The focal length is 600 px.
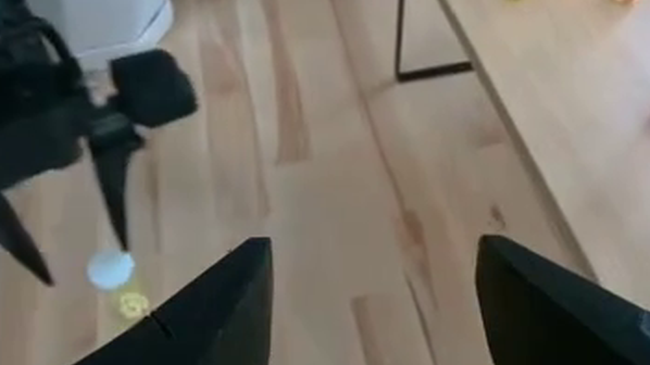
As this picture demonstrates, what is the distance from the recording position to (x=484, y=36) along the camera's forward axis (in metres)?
0.38

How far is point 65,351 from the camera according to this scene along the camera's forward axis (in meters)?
0.41

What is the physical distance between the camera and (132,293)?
0.44 m

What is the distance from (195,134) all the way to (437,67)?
0.23m

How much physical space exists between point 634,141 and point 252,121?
0.31 metres

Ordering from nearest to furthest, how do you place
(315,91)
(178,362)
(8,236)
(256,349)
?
(178,362) < (256,349) < (8,236) < (315,91)

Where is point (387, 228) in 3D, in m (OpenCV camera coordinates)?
(0.049, 0.035, 0.466)

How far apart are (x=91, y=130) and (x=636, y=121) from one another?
0.989ft

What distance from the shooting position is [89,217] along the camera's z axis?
1.572 ft

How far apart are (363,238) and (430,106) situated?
0.495 ft

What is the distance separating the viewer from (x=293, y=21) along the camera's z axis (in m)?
0.61

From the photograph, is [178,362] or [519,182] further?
[519,182]

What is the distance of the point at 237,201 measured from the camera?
0.48 metres

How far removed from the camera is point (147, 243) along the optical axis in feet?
1.52

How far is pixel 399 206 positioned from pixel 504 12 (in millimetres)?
167

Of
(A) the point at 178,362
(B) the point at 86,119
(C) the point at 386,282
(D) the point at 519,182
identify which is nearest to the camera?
(A) the point at 178,362

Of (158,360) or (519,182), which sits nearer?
(158,360)

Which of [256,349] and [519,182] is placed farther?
[519,182]

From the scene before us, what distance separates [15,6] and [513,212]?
1.199 feet

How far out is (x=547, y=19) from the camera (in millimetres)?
385

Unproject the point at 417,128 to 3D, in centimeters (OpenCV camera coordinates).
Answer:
(8.1, -4.7, 52.5)

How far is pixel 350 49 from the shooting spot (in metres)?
0.59

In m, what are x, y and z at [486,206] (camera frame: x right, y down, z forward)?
(0.127, 0.019, 0.476)
